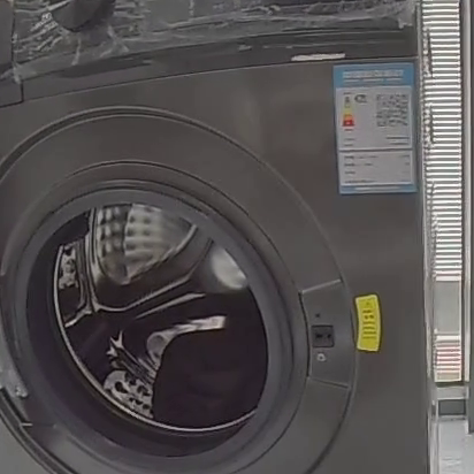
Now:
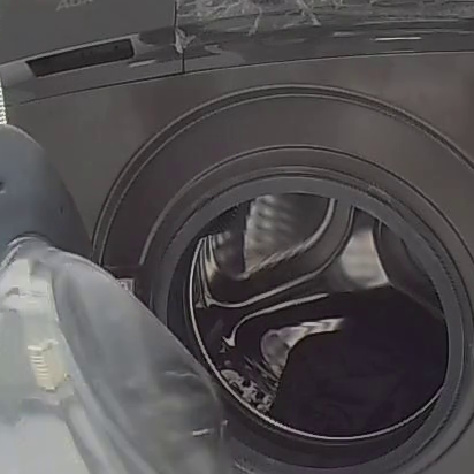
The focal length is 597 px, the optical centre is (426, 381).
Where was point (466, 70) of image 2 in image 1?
[257, 84]
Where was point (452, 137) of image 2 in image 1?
[250, 146]
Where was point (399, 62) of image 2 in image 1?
[199, 81]
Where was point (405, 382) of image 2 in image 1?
[246, 375]
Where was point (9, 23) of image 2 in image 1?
out of view
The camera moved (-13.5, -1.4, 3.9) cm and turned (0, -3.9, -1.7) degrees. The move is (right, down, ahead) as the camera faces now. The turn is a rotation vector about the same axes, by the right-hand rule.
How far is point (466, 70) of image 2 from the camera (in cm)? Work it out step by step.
In image 1: (257, 84)
Lens distortion: too large to triangulate
Depth ≈ 43.2 cm
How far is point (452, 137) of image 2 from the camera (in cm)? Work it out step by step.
In image 1: (250, 146)
Lens distortion: too large to triangulate
Depth ≈ 45.8 cm
